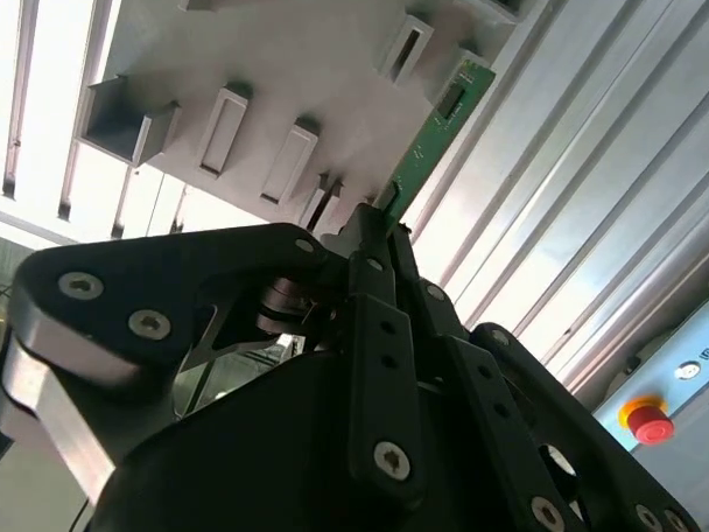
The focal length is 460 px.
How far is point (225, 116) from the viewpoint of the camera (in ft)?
0.929

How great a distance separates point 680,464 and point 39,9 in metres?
0.598

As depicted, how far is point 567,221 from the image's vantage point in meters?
0.329

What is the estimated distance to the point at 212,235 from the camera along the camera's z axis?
0.102 metres

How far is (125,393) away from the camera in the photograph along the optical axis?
7.0 cm

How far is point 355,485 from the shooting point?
0.061 metres

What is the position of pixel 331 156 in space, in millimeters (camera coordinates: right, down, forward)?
(-15, -71, 301)

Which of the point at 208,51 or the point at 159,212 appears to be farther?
the point at 159,212

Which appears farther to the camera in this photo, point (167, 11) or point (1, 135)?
point (1, 135)

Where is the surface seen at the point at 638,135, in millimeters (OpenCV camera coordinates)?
(184, -84, 299)

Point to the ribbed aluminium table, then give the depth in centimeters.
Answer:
(559, 218), 32.8 centimeters

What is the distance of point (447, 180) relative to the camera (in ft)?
1.037

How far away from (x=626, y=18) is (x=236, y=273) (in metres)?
0.289

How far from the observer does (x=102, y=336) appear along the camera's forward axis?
0.067 meters

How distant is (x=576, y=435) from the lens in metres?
0.099

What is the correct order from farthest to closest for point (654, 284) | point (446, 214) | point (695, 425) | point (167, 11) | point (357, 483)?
point (695, 425)
point (654, 284)
point (446, 214)
point (167, 11)
point (357, 483)

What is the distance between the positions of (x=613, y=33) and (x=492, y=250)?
15.3 centimetres

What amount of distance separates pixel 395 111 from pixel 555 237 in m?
0.150
